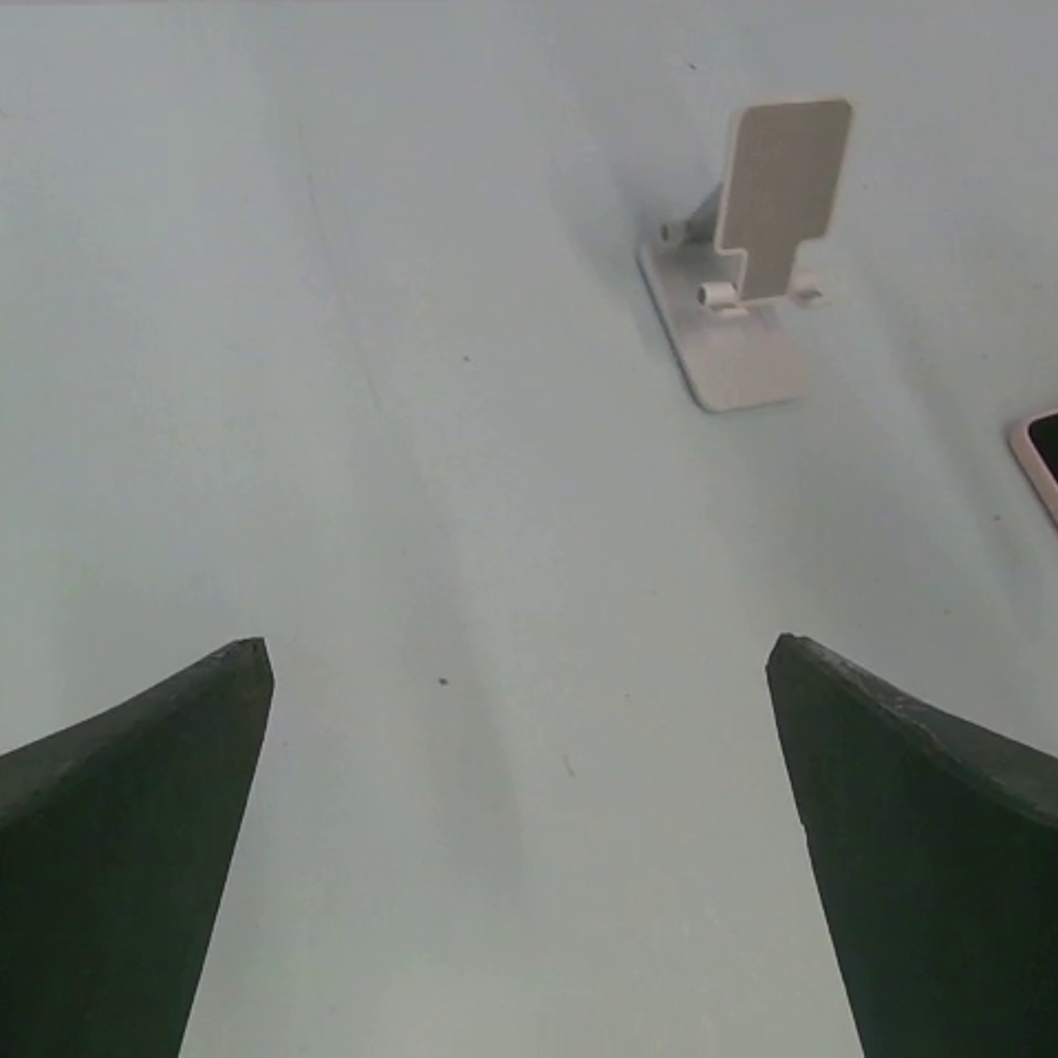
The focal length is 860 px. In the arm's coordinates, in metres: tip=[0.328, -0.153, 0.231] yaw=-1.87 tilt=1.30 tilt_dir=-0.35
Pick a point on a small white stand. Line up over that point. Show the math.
Small white stand: pixel (772, 188)
Spot straight below the gripper: (418, 797)
Gap right in the image ~ 0.141 m
Gap up in the image ~ 0.259 m
Image right, in the arm's axes = (cos(yaw), sin(yaw)) = (cos(-1.87), sin(-1.87)) = (-0.295, -0.956)
Image up, in the arm's axes = (-sin(yaw), cos(yaw)) = (0.956, -0.295)
Move = gap right * image right + gap up * image up = 0.141 * (-0.295, -0.956) + 0.259 * (0.956, -0.295) = (0.206, -0.211) m
Goal = tip + move = (0.328, -0.153) + (0.206, -0.211) = (0.534, -0.364) m
Distance to move = sqrt(0.206**2 + (-0.211)**2) = 0.295 m
Already lined up (within 0.02 m)? 0.295 >= 0.02, so no
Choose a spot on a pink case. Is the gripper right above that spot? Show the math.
Pink case: pixel (1021, 446)
Spot straight below the gripper: (418, 797)
Gap right in the image ~ 0.324 m
Gap up in the image ~ 0.193 m
Image right, in the arm's axes = (cos(yaw), sin(yaw)) = (cos(-1.87), sin(-1.87)) = (-0.295, -0.956)
Image up, in the arm's axes = (-sin(yaw), cos(yaw)) = (0.956, -0.295)
Move = gap right * image right + gap up * image up = 0.324 * (-0.295, -0.956) + 0.193 * (0.956, -0.295) = (0.089, -0.367) m
Goal = tip + move = (0.328, -0.153) + (0.089, -0.367) = (0.417, -0.520) m
Distance to move = sqrt(0.089**2 + (-0.367)**2) = 0.378 m
Lined up (within 0.02 m)? 0.378 >= 0.02, so no
